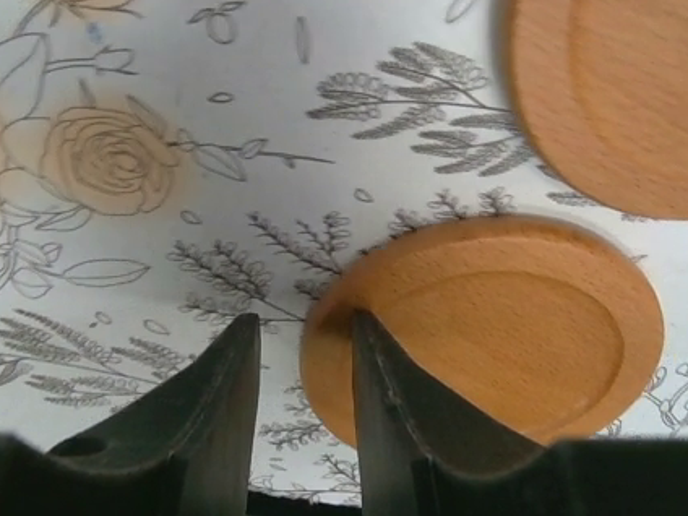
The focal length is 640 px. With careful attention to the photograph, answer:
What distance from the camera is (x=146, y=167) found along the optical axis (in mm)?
129

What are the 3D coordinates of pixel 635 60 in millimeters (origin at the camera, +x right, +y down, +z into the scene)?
(50, -34, 112)

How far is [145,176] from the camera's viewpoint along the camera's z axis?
0.130 metres

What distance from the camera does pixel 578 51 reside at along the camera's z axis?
0.361 feet

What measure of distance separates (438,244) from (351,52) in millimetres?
47

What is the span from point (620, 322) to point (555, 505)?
13.3cm

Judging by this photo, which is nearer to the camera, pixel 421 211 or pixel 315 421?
pixel 421 211

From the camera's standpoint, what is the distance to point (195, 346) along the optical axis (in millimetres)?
164

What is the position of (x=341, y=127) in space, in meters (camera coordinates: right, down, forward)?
(-0.001, -0.026, 0.125)

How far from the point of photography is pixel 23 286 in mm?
149

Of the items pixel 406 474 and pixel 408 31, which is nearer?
pixel 406 474

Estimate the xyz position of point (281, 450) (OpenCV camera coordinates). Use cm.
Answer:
(-1.9, 5.9, 19.6)

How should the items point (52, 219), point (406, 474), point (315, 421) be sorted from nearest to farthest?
point (406, 474) < point (52, 219) < point (315, 421)

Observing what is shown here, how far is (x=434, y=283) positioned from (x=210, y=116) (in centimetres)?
6.2

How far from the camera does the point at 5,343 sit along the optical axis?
0.162 meters

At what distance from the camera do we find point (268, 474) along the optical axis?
205 mm

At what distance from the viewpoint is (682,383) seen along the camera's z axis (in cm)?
18.1

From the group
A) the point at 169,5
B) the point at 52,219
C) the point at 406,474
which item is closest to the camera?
the point at 406,474

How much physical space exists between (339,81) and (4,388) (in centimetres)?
12.9

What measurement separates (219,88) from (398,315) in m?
0.068

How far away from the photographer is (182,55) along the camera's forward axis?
4.48 inches

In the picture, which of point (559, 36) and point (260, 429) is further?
point (260, 429)
